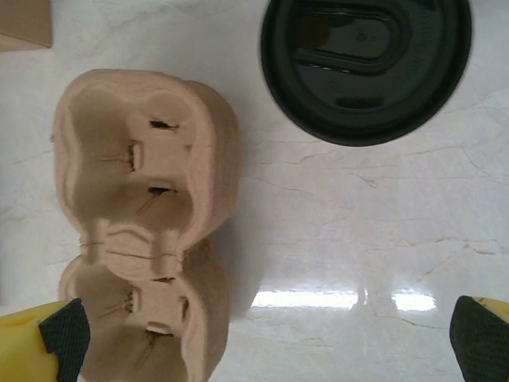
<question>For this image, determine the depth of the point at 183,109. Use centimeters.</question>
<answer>Depth: 22.1 centimeters.</answer>
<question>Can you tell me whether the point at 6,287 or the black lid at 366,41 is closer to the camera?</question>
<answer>It's the black lid at 366,41.</answer>
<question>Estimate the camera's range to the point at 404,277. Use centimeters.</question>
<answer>It's about 27.4 centimeters away.</answer>
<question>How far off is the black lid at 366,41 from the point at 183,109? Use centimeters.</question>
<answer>approx 11.7 centimeters</answer>
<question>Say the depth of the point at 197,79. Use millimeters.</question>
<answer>Approximately 288 millimeters.</answer>
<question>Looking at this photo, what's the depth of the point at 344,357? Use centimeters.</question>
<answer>It's roughly 29.6 centimeters from the lens.</answer>
